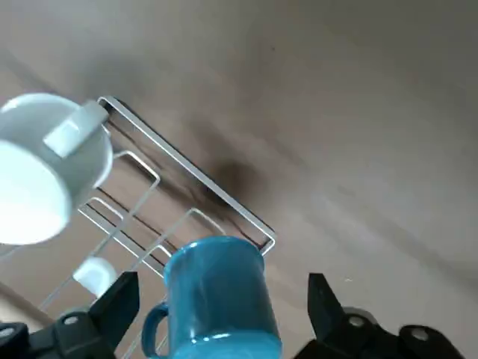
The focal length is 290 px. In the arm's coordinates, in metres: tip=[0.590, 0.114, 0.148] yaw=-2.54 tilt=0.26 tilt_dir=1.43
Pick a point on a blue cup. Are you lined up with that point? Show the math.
Blue cup: at (218, 310)
Spot straight below the gripper: (259, 188)
Gap right in the image ≈ -0.004 m
Gap up in the image ≈ -0.020 m
Image right, in the arm's axes = (cos(yaw), sin(yaw)) = (cos(-2.54), sin(-2.54)) = (-0.824, -0.566)
Image up, in the arm's axes = (-sin(yaw), cos(yaw)) = (0.566, -0.824)
Move = gap right * image right + gap up * image up = -0.004 * (-0.824, -0.566) + (-0.020) * (0.566, -0.824) = (-0.008, 0.019) m
New position = tip + move = (0.590, 0.114) + (-0.008, 0.019) = (0.582, 0.133) m
Distance to move = sqrt((-0.008)^2 + 0.019^2) = 0.021 m
Lined up (within 0.02 m)? 0.021 >= 0.02, so no
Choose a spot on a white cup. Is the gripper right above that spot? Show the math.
White cup: at (55, 145)
Spot straight below the gripper: (259, 188)
Gap right in the image ≈ -0.090 m
Gap up in the image ≈ 0.070 m
Image right, in the arm's axes = (cos(yaw), sin(yaw)) = (cos(-2.54), sin(-2.54)) = (-0.824, -0.566)
Image up, in the arm's axes = (-sin(yaw), cos(yaw)) = (0.566, -0.824)
Move = gap right * image right + gap up * image up = -0.090 * (-0.824, -0.566) + 0.070 * (0.566, -0.824) = (0.114, -0.007) m
New position = tip + move = (0.590, 0.114) + (0.114, -0.007) = (0.704, 0.107) m
Distance to move = sqrt(0.114^2 + (-0.007)^2) = 0.114 m
Lined up (within 0.02 m)? 0.114 >= 0.02, so no
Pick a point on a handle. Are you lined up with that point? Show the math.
Handle: at (73, 131)
Spot straight below the gripper: (259, 188)
Gap right in the image ≈ -0.083 m
Gap up in the image ≈ 0.077 m
Image right, in the arm's axes = (cos(yaw), sin(yaw)) = (cos(-2.54), sin(-2.54)) = (-0.824, -0.566)
Image up, in the arm's axes = (-sin(yaw), cos(yaw)) = (0.566, -0.824)
Move = gap right * image right + gap up * image up = -0.083 * (-0.824, -0.566) + 0.077 * (0.566, -0.824) = (0.112, -0.016) m
New position = tip + move = (0.590, 0.114) + (0.112, -0.016) = (0.702, 0.098) m
Distance to move = sqrt(0.112^2 + (-0.016)^2) = 0.113 m
Lined up (within 0.02 m)? 0.113 >= 0.02, so no
